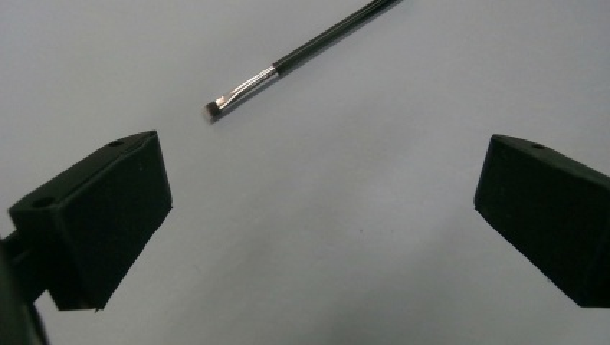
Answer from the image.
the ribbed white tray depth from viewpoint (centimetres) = No ribbed white tray visible.
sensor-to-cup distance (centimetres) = Not found.
